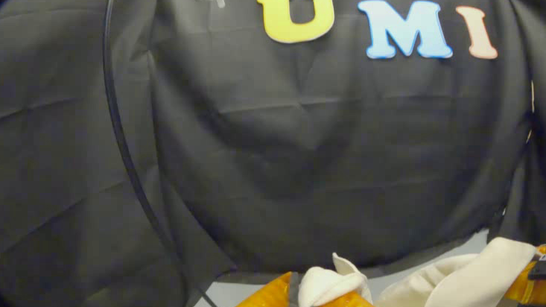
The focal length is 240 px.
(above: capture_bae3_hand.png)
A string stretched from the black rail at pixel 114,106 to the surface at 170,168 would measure 56.8 cm.
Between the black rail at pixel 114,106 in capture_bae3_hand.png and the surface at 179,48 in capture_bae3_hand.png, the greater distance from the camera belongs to the surface at 179,48 in capture_bae3_hand.png.
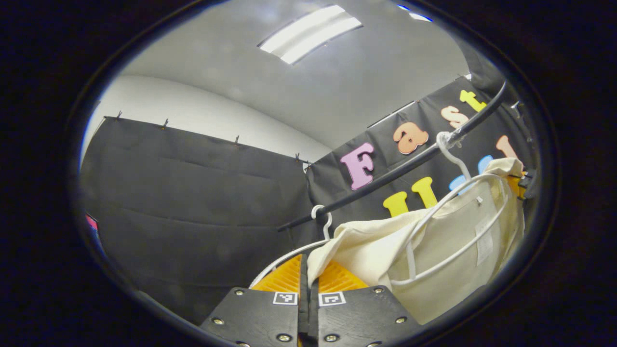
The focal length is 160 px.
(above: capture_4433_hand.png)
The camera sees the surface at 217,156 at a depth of 89.8 cm.
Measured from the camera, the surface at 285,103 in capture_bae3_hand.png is 75.4 cm away.
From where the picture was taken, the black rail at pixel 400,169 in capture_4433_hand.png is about 22.6 cm away.
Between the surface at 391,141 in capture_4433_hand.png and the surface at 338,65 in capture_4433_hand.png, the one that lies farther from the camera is the surface at 338,65 in capture_4433_hand.png.
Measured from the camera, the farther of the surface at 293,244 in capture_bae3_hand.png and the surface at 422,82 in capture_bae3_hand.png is the surface at 293,244 in capture_bae3_hand.png.
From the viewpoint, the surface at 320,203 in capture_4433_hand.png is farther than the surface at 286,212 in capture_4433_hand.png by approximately 23.0 cm.
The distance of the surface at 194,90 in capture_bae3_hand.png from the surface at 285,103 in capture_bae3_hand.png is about 34.2 cm.
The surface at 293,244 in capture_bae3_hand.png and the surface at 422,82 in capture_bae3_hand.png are 80.5 cm apart.
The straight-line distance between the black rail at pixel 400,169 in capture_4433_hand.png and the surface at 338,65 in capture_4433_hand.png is 219.5 cm.
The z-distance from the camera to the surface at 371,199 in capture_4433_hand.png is 89.3 cm.
